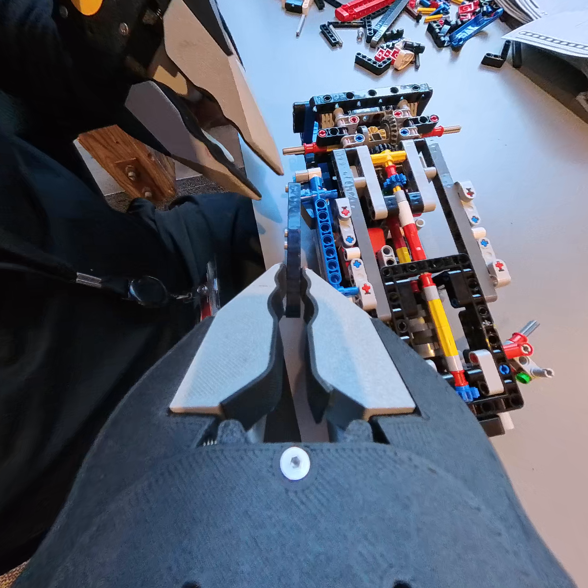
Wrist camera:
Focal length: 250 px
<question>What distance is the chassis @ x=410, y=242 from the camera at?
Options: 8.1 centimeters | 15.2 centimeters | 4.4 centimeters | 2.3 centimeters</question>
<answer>15.2 centimeters</answer>
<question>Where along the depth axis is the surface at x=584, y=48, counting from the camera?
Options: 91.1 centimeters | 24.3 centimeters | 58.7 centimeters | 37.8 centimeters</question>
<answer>24.3 centimeters</answer>
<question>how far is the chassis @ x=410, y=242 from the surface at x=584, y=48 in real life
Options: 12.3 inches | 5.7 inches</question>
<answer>12.3 inches</answer>
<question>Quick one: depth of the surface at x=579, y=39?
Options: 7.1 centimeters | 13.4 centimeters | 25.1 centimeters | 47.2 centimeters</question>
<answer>25.1 centimeters</answer>
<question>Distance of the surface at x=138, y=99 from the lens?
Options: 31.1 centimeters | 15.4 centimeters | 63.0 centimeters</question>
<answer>15.4 centimeters</answer>
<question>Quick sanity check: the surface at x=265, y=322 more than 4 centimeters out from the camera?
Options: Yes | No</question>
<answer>Yes</answer>
